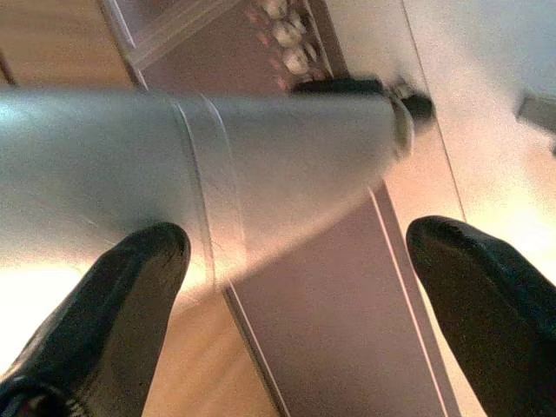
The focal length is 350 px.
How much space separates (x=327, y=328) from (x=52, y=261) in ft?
2.858

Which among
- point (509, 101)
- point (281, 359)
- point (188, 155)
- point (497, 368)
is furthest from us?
point (281, 359)

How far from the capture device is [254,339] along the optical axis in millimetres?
986

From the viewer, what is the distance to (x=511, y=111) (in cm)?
54.4

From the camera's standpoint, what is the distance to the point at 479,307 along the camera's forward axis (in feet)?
0.231

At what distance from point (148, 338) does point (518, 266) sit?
74mm

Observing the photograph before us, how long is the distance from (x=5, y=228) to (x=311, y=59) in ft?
2.149

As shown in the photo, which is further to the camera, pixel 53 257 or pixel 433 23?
pixel 433 23

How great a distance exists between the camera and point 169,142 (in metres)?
0.101

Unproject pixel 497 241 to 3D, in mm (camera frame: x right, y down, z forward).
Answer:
(46, 8, 74)

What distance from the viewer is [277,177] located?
0.136 m

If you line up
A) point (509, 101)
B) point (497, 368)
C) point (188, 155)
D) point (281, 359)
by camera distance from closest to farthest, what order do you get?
point (497, 368) < point (188, 155) < point (509, 101) < point (281, 359)

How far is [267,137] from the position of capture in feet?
0.437

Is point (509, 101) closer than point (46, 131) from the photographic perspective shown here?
No

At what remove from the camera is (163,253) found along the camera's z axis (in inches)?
3.15

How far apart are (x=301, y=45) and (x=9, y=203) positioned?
655 mm

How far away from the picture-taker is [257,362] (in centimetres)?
101.2

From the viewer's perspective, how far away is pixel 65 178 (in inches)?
3.32

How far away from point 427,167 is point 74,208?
0.648 metres

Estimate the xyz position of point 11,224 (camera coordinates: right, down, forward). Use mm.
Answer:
(-61, 4, 81)

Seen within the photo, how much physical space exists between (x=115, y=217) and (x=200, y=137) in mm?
36

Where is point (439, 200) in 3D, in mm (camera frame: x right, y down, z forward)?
(299, -9, 655)
